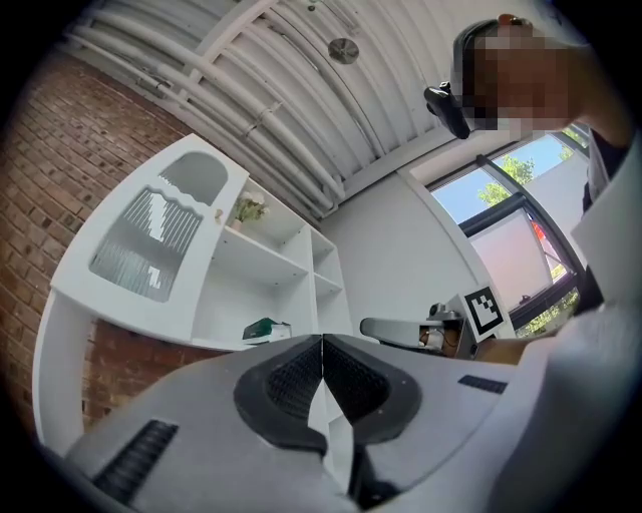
- Measure the straight-line distance from the shelf at pixel x=263, y=252 to the point at x=410, y=215. Report lengths in cm. Tell me briefly.
- roughly 119.8 centimetres
- how far between the point at x=299, y=201 and the point at x=358, y=237
Report lengths in cm. Tell me briefly.
- That's roughly 71.5 centimetres.
- Is it the case that the point at x=279, y=307 is closer to the camera than the shelf at pixel x=263, y=252? Yes or no?
- No
